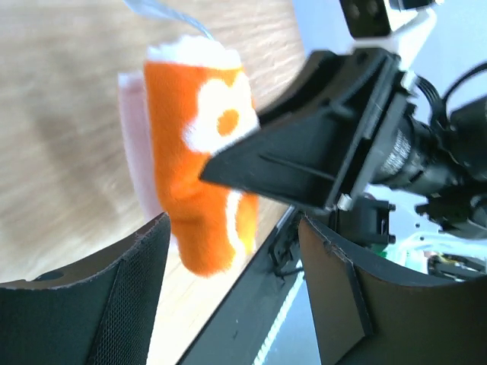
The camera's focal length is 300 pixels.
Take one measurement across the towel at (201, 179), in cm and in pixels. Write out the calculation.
Physical size ~ 12.3 cm
Edge pixels: (170, 43), (223, 271)
Apparent size = sqrt((223 - 170)**2 + (271 - 43)**2) = 234 px
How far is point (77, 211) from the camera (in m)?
0.232
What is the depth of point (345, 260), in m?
0.089
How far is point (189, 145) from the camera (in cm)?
14.8
